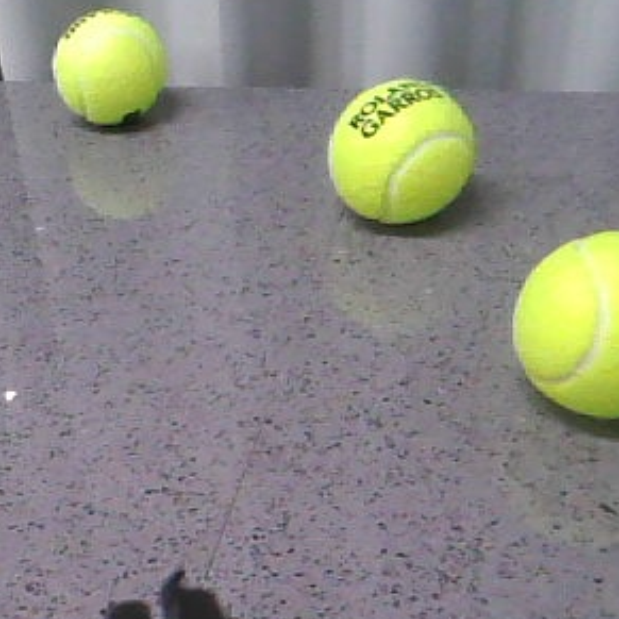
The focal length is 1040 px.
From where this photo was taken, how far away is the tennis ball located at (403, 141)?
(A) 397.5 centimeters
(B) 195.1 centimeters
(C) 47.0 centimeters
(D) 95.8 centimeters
C
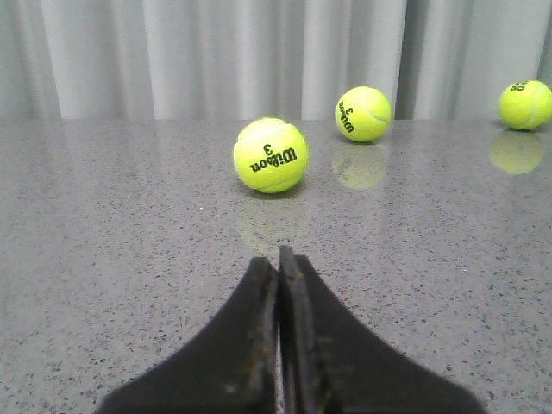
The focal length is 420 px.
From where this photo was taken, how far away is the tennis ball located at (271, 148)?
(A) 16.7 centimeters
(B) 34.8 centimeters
B
